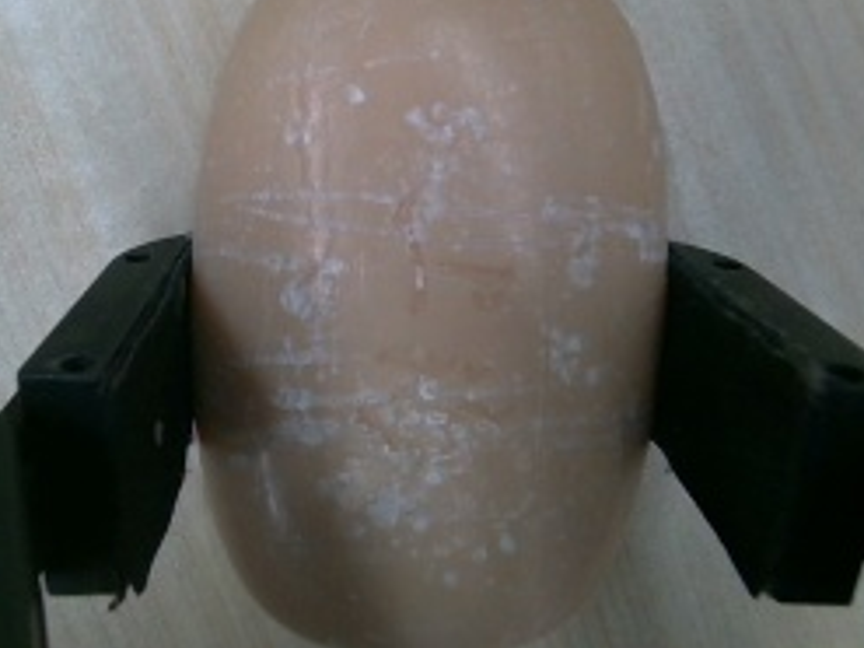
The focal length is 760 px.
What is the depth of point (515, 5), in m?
0.08
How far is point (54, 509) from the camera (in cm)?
6.8
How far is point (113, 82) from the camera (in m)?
0.11
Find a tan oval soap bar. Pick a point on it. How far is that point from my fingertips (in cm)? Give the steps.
Where the fingertips would meet: at (405, 275), depth ≈ 11.2 cm
Tan oval soap bar: at (428, 285), depth ≈ 7.3 cm
Ahead = object depth - fingertip depth = 7.3 - 11.2 = -3.9 cm
Right of the fingertips ≈ -0.1 cm
Down from the fingertips ≈ -0.1 cm
Total distance = √(ahead² + right² + down²) = √((-3.9)² + (-0.1)² + (-0.1)²) = 3.9 cm
